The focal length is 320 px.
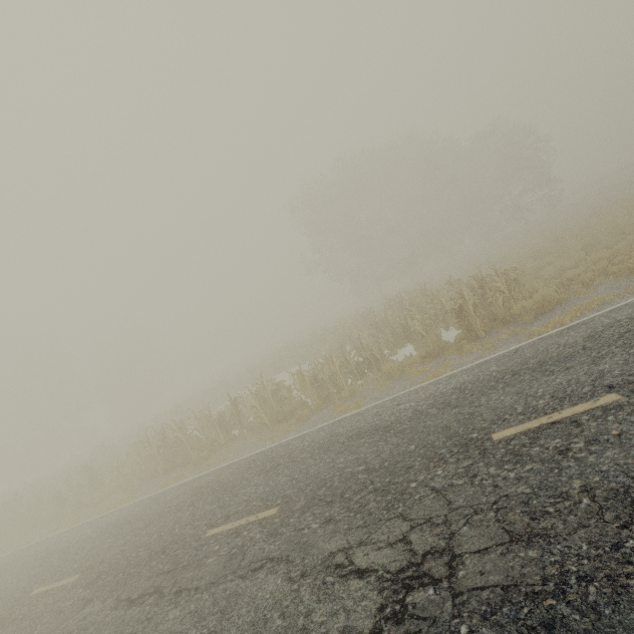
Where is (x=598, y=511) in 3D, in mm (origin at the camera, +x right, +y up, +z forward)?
(2811, -1938, 3189)

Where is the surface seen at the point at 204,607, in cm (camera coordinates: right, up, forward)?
(-164, -423, 467)

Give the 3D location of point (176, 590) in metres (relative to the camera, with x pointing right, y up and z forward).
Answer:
(-2.35, -4.57, 5.36)

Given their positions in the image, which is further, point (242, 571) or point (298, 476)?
point (298, 476)

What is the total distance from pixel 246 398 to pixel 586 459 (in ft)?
51.0

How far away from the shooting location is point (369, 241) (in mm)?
34318

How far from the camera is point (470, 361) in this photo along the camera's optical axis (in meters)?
8.94

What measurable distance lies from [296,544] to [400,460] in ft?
7.05

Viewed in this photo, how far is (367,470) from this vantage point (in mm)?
5843

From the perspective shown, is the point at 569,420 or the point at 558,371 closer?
the point at 569,420

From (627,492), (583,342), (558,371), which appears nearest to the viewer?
(627,492)

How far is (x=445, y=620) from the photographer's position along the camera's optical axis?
9.77 ft

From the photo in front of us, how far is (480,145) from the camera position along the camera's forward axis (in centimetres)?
3424

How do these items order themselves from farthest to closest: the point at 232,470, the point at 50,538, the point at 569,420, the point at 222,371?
the point at 222,371, the point at 50,538, the point at 232,470, the point at 569,420

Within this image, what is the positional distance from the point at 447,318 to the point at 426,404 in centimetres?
669

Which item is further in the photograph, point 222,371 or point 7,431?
point 222,371

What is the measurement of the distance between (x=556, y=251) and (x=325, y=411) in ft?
46.4

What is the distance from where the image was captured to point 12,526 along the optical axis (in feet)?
56.8

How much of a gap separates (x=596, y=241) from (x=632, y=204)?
529 centimetres

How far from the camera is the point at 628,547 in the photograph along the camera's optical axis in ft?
9.17

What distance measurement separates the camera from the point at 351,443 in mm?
7230
